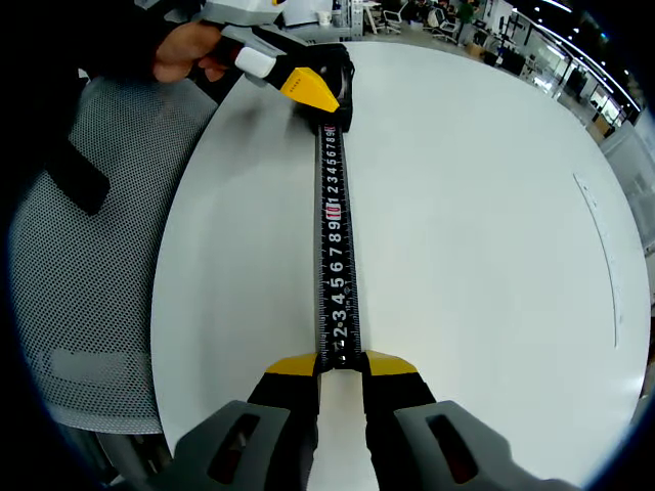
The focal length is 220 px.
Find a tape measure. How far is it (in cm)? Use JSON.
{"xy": [340, 342], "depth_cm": 11.5}
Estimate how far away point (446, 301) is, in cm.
13.4
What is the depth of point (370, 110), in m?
0.210
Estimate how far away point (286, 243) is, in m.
0.156
